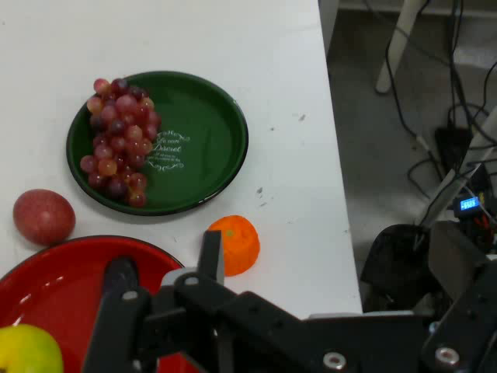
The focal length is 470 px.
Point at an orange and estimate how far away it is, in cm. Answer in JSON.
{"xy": [241, 238], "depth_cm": 49.8}
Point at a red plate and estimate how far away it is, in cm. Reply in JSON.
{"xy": [50, 293], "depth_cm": 50.0}
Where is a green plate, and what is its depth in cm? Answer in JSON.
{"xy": [196, 158], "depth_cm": 61.1}
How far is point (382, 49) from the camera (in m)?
1.480
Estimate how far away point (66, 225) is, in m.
0.501
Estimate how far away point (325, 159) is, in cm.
61.8
